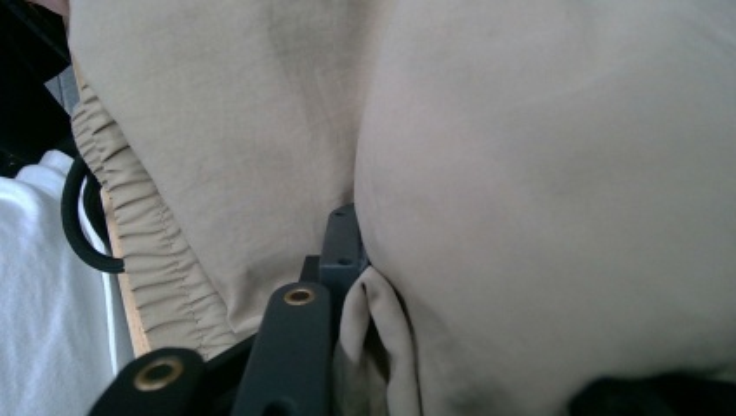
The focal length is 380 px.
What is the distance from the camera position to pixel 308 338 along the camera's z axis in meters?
0.06

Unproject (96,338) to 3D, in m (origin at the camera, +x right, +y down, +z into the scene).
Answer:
(-0.145, 0.070, 0.200)

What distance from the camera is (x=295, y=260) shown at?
0.402 feet

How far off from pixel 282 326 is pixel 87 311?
0.650 feet

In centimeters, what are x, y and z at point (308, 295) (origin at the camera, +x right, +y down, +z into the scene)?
(-1.2, 1.7, 7.6)

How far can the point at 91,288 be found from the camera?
21.2 cm

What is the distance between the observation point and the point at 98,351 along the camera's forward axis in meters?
0.20

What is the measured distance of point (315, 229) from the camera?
125mm

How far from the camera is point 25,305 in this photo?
191 mm

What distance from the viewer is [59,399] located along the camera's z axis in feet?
0.59

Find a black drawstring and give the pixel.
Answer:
(78,226)

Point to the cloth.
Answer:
[521, 174]

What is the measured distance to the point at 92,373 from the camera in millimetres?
191
